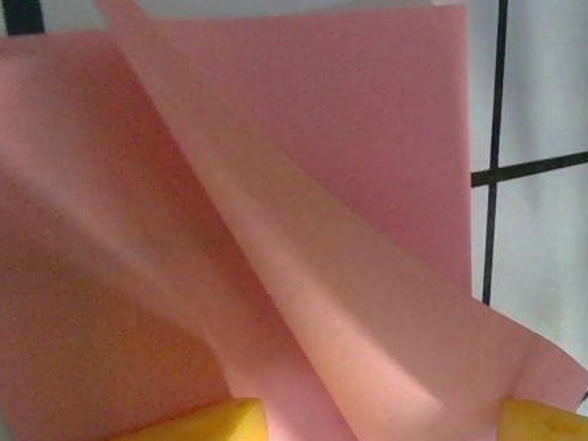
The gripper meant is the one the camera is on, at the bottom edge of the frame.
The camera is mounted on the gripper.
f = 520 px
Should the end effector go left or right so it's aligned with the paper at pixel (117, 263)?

left

